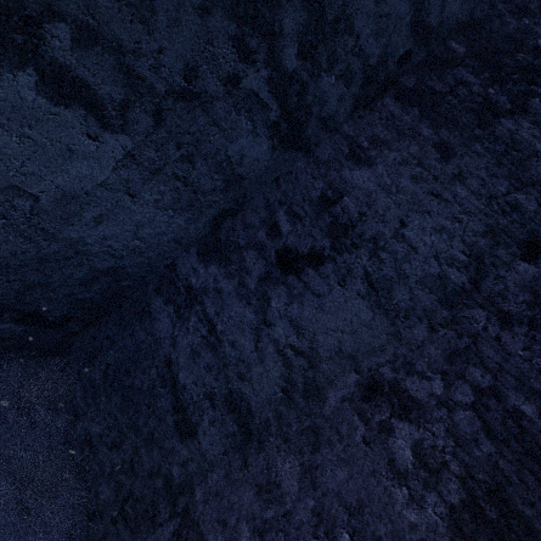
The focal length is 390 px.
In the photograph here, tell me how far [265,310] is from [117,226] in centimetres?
140

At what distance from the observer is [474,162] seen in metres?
3.10

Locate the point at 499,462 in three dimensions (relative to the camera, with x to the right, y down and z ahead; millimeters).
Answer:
(1145, 960, 1872)

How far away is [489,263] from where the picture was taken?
2.81 metres

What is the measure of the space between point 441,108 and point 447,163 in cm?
58

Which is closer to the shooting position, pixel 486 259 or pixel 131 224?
pixel 486 259

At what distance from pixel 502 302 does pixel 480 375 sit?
590 mm

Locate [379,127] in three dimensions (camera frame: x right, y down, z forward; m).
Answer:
(1.03, -1.34, 3.56)

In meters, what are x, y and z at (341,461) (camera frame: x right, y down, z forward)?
(0.45, 1.21, 2.44)

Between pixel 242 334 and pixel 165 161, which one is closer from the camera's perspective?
pixel 165 161

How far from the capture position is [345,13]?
282cm

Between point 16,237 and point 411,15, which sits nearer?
point 16,237

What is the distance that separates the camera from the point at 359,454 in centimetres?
240

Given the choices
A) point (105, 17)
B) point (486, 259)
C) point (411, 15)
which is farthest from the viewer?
point (411, 15)

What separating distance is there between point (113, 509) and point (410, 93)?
449 cm

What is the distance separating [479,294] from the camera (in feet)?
8.90

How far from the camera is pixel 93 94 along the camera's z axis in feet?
7.85

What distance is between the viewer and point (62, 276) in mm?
3368

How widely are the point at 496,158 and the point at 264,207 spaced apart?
2.05 m

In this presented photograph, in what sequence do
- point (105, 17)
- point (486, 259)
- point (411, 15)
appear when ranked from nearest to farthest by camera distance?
point (105, 17), point (486, 259), point (411, 15)

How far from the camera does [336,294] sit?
3200mm

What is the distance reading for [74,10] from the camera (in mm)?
2046

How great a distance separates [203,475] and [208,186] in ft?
7.80
